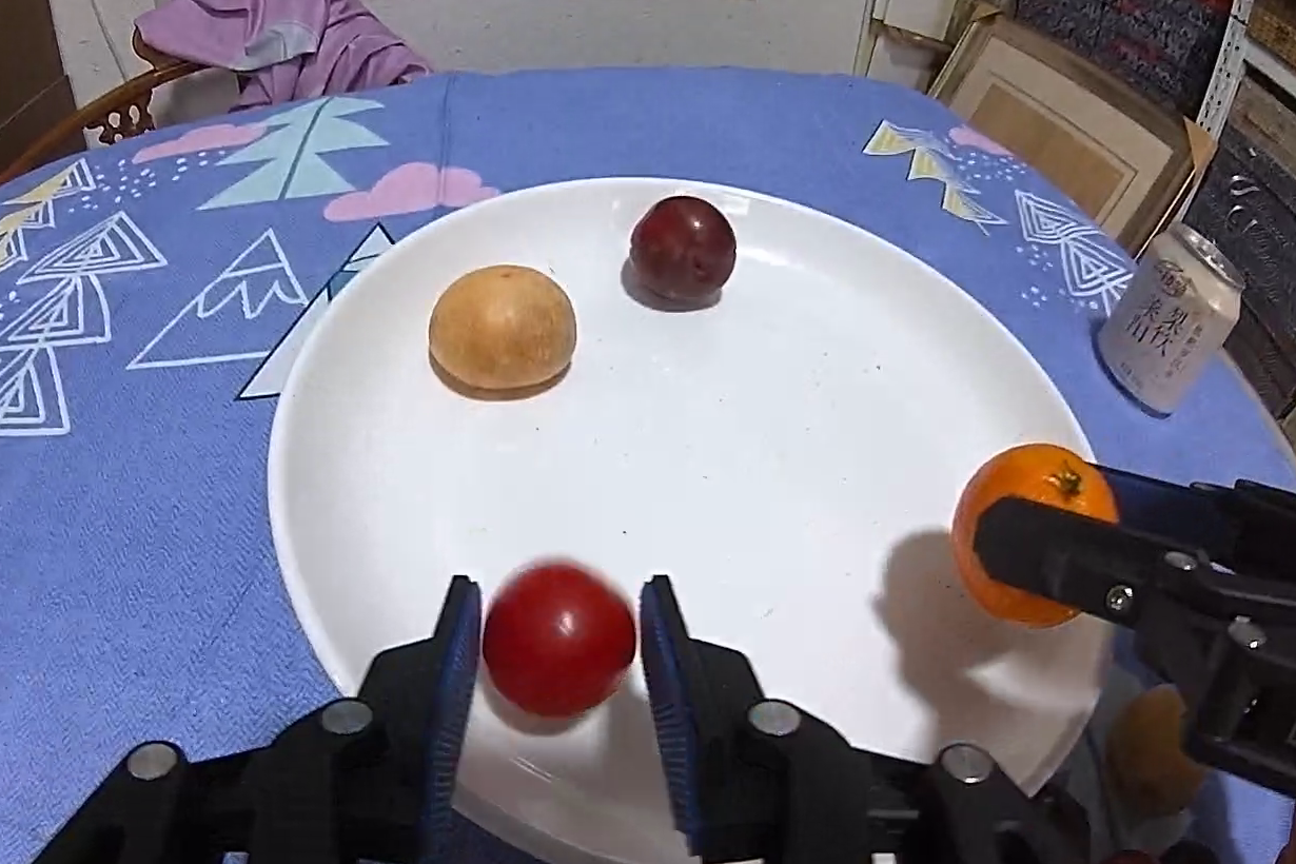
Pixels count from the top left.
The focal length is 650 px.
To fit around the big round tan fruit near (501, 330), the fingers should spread 0.045 m.
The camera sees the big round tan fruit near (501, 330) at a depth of 0.190 m.
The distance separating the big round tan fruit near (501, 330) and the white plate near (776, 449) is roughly 0.094 m.
